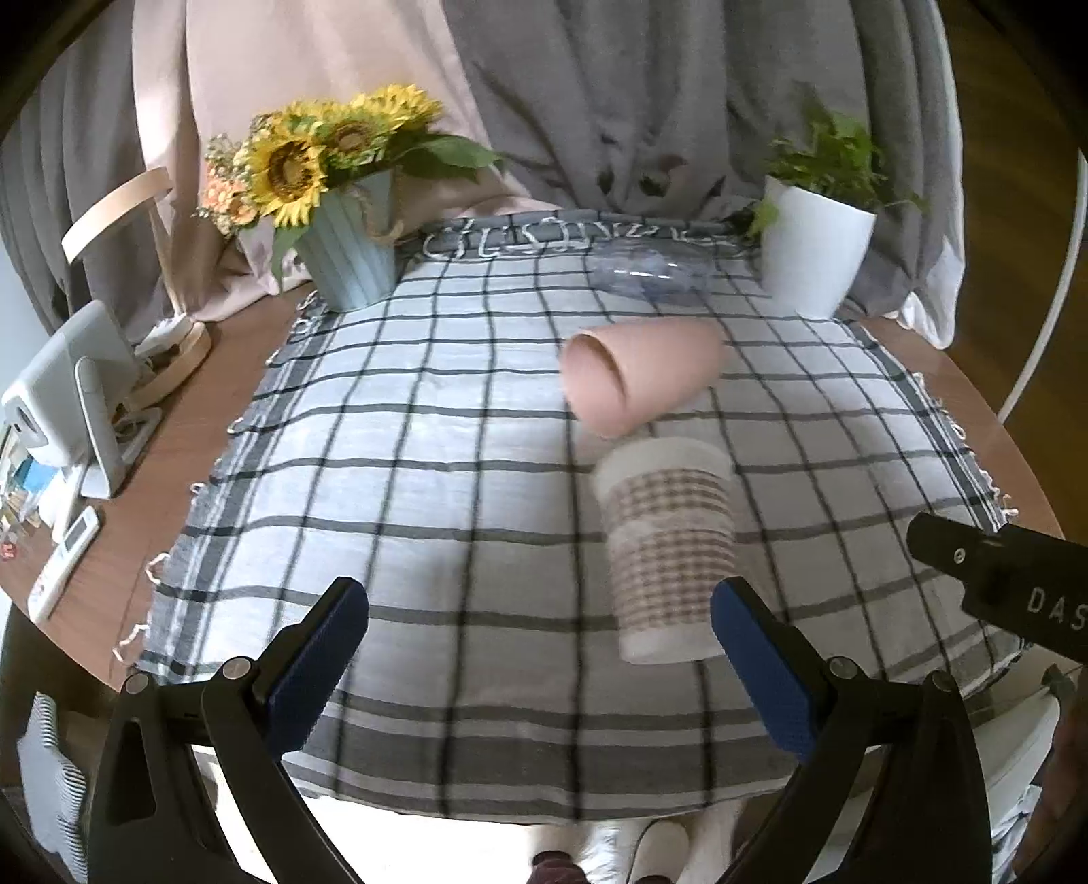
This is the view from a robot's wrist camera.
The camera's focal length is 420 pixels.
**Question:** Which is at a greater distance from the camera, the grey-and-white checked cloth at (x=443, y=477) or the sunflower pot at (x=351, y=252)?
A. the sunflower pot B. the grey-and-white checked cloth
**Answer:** A.

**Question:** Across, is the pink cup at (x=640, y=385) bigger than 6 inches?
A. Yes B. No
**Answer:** B.

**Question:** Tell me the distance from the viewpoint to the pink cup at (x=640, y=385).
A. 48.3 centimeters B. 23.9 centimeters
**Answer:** B.

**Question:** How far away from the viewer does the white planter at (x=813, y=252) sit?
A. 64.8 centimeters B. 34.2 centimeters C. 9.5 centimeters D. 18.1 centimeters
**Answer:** B.

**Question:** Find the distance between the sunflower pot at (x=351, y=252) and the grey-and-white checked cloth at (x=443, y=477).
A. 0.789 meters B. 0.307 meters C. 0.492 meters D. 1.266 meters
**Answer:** B.

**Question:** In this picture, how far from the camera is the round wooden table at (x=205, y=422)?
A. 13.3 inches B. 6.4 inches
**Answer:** A.

